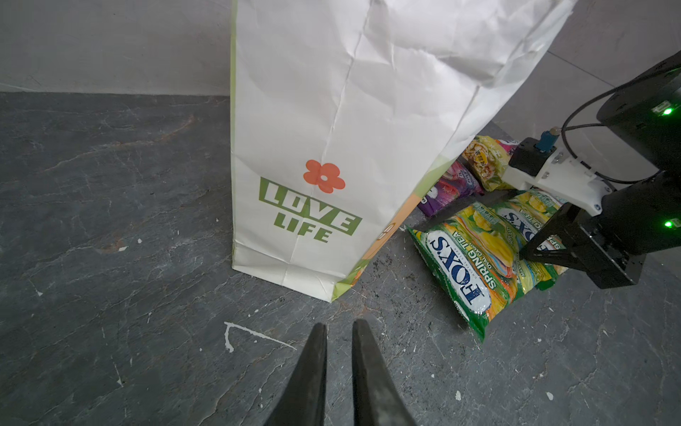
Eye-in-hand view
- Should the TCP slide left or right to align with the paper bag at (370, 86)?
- That's right.
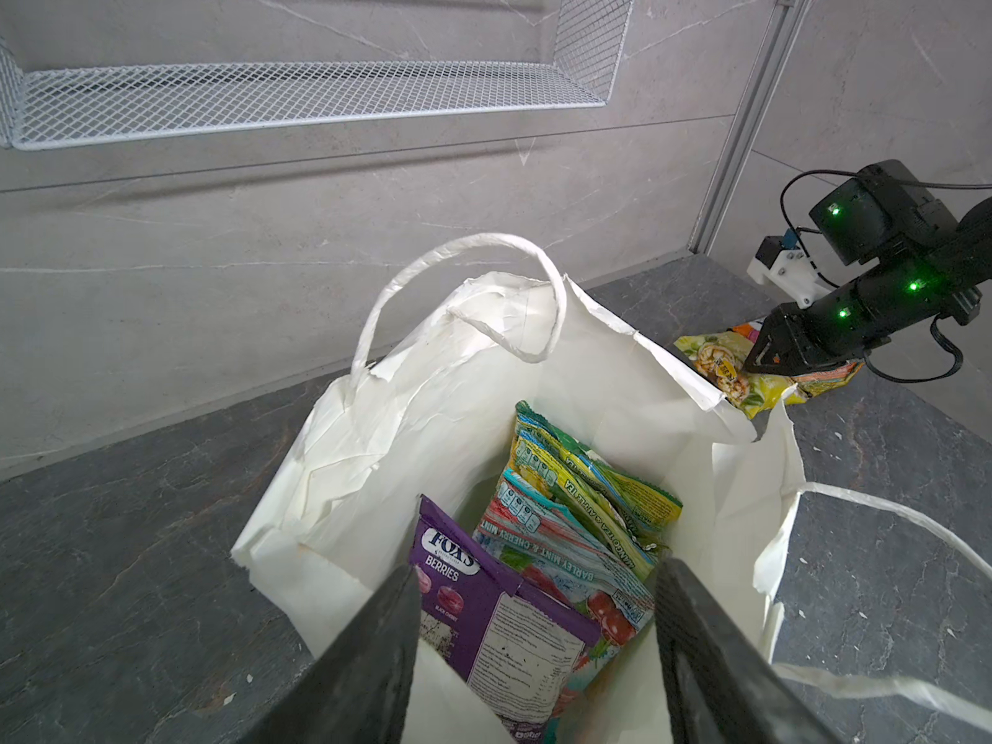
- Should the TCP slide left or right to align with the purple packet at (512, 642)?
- That's left.
